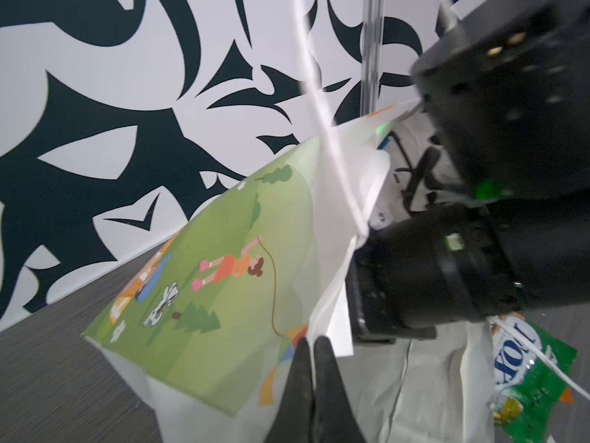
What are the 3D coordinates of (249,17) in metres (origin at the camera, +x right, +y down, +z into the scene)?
(-0.077, -0.324, 0.414)

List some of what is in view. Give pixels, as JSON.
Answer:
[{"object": "cord", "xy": [331, 153]}]

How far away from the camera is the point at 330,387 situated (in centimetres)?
7.2

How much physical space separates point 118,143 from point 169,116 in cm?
8.2

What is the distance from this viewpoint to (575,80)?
5.8 centimetres

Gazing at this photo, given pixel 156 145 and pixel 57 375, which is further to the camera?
pixel 156 145

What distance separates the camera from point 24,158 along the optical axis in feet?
1.077

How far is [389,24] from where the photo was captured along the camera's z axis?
541 millimetres

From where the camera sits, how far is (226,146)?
1.582 feet

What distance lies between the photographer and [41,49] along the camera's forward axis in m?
0.298

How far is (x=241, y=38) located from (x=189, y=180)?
249mm

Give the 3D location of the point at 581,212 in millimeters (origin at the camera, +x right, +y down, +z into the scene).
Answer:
(105, -3, 83)

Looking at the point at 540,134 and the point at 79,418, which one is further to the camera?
the point at 79,418

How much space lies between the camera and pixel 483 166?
0.084 m

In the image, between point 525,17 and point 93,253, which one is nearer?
point 525,17

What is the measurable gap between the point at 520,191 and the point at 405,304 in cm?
7.0

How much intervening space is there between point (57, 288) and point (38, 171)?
0.555ft

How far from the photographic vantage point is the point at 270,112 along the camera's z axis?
0.514 meters
